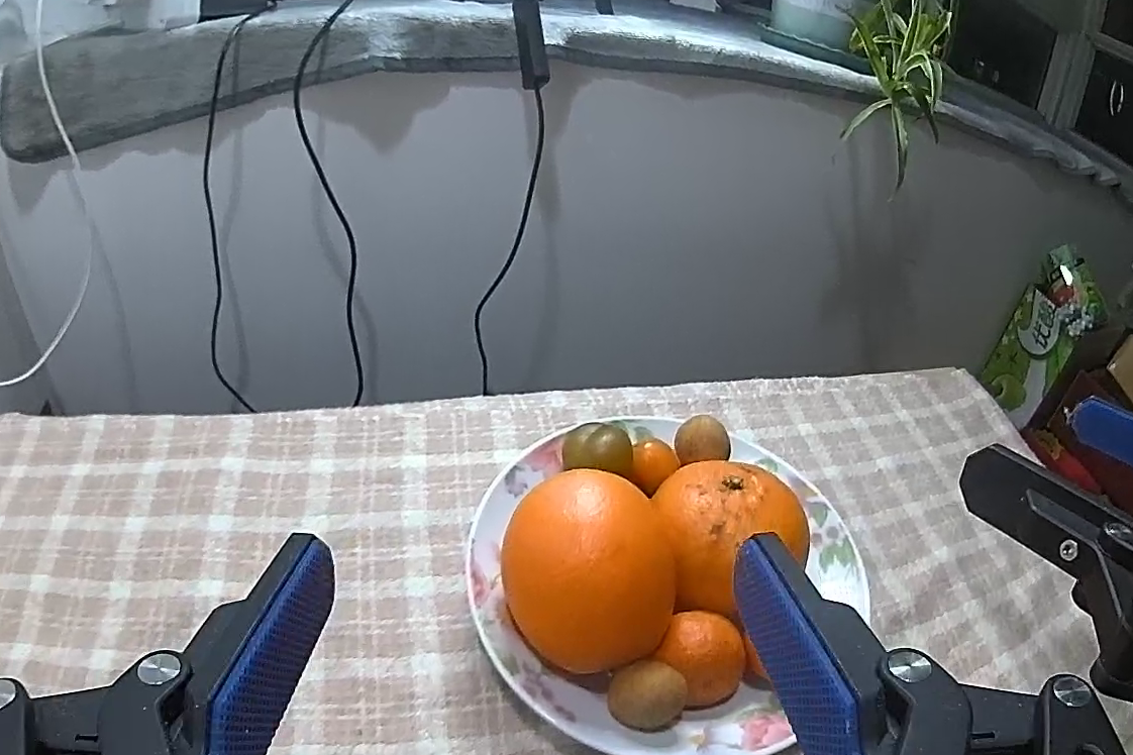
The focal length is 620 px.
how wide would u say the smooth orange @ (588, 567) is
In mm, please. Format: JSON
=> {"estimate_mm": 60}
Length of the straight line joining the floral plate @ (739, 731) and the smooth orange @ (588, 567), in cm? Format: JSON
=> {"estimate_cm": 9.0}
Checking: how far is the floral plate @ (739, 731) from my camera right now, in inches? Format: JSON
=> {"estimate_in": 7.6}
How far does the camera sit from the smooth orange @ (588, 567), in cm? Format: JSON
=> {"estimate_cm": 19.9}
